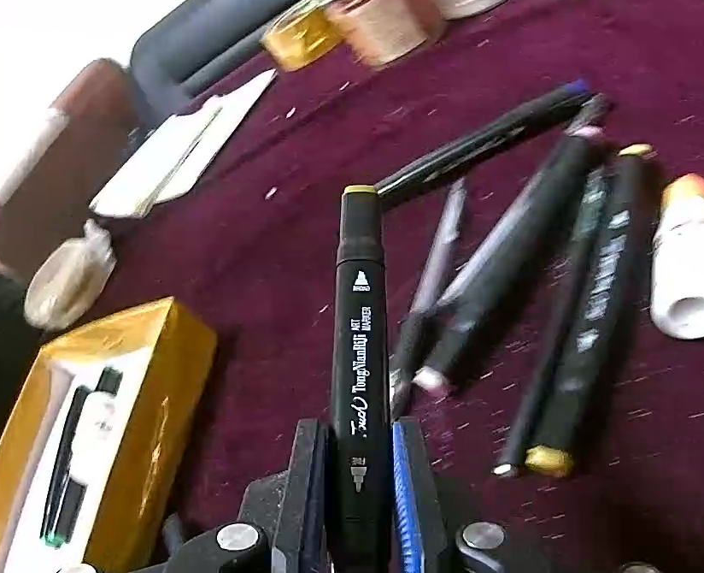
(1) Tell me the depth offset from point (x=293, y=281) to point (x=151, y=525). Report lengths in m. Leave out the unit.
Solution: -0.069
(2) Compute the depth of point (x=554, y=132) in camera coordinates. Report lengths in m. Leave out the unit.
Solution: 0.257
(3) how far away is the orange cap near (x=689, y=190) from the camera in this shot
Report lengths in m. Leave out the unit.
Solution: 0.164
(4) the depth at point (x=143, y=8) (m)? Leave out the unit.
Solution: 1.639
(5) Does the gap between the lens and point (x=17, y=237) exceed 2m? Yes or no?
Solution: no
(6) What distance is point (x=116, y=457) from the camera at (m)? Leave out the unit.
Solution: 0.244
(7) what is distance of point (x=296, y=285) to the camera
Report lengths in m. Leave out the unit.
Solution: 0.312
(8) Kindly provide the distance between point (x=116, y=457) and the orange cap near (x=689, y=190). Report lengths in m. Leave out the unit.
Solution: 0.289
